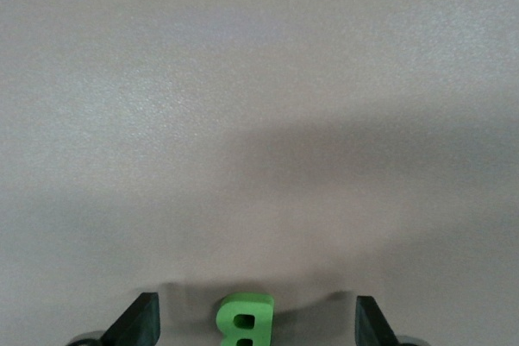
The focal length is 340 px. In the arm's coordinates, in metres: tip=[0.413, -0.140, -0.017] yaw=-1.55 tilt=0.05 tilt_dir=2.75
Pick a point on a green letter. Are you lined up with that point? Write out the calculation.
Green letter: pixel (244, 317)
Going straight down, the gripper lands at: (257, 311)
Error right in the image ~ -0.005 m
Error up in the image ~ 0.003 m
Image right, in the arm's axes = (cos(yaw), sin(yaw)) = (cos(-1.55), sin(-1.55)) = (0.021, -1.000)
Image up, in the arm's axes = (-sin(yaw), cos(yaw)) = (1.000, 0.021)
Move = error right * image right + error up * image up = -0.005 * (0.021, -1.000) + 0.003 * (1.000, 0.021) = (0.003, 0.005) m
Target = tip + move = (0.413, -0.140) + (0.003, 0.005) = (0.416, -0.135) m
Distance to move = sqrt(0.003**2 + 0.005**2) = 0.006 m
Lined up (within 0.02 m)? 0.006 < 0.02, so yes
